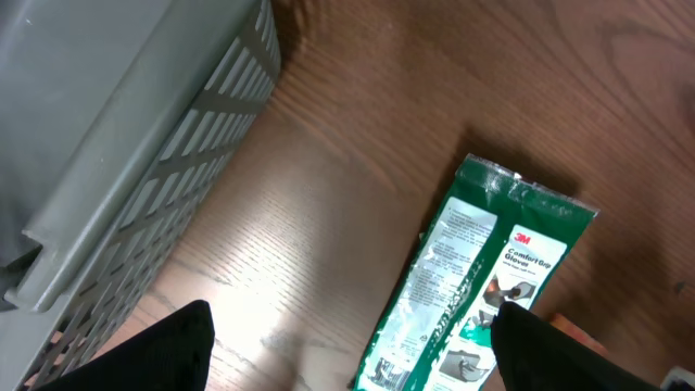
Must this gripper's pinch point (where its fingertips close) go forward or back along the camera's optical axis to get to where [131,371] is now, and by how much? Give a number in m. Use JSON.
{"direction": "back", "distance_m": 0.031}

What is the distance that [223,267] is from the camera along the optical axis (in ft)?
1.257

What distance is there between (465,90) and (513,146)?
0.077 metres

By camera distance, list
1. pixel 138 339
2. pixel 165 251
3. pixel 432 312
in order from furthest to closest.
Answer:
1. pixel 432 312
2. pixel 165 251
3. pixel 138 339

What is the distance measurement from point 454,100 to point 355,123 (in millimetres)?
104

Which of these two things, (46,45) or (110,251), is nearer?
(110,251)

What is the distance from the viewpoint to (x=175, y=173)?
0.199m

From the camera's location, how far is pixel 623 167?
37.2cm

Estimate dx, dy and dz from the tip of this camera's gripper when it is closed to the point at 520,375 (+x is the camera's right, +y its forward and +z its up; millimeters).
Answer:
(41, -13, -9)

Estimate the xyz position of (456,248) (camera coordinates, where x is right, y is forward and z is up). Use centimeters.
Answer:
(10.5, 35.0, -5.2)

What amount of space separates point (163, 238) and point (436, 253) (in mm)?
247

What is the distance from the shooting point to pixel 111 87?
0.356 metres

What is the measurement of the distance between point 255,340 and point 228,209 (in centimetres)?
15.2

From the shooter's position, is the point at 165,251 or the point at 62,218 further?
the point at 165,251

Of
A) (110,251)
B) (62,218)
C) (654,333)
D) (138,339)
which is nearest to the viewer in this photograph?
(138,339)

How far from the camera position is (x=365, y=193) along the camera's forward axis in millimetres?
373

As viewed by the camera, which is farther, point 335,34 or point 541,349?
point 335,34

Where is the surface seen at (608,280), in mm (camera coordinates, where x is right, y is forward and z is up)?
(288, 390, -95)

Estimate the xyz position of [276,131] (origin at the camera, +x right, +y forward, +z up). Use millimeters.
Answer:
(-77, 364, 66)

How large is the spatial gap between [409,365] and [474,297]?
0.346 feet

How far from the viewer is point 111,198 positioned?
141 millimetres

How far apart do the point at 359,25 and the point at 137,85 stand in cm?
26.5

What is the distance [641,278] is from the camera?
390mm

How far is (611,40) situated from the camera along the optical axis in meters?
0.353

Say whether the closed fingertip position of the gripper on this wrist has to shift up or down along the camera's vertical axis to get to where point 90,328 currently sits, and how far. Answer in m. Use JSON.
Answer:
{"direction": "down", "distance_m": 0.055}

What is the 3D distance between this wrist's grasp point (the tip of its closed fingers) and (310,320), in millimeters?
319

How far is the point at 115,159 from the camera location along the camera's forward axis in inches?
5.45
